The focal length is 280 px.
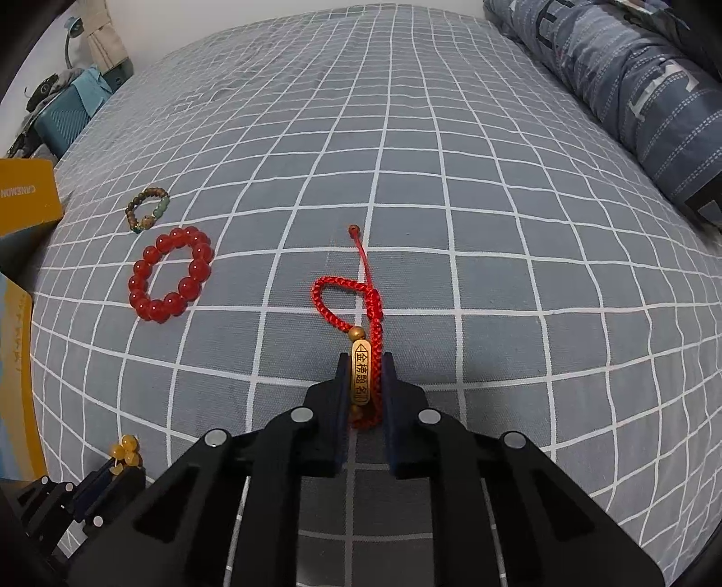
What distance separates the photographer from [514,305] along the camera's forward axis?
13.5 centimetres

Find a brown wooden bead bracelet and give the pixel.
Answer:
(148, 210)

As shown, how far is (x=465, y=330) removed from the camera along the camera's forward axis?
0.426 ft

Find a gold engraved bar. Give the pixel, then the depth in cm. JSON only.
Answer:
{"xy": [362, 377], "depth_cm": 11.5}

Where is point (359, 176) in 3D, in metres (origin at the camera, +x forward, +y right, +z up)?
(0.187, -0.006, 0.084)

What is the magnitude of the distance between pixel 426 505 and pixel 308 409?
0.074m

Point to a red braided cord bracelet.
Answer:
[343,294]

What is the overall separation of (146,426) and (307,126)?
0.282m

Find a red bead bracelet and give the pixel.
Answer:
(172,274)

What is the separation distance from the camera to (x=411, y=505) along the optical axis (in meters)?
0.095

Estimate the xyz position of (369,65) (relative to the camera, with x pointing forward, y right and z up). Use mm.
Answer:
(347, 2, 379)

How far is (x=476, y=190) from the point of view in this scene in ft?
0.585

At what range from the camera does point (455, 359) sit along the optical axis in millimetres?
124

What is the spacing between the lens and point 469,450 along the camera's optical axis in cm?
6.0

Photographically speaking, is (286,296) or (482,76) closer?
(286,296)

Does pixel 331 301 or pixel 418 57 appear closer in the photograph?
pixel 331 301

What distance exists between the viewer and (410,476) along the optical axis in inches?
2.49

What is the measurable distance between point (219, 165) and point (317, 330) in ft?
0.637

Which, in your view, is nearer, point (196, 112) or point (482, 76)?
point (196, 112)

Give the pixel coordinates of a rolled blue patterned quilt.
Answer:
(632, 90)

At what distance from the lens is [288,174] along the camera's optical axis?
0.636 ft

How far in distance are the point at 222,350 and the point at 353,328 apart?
0.229 ft
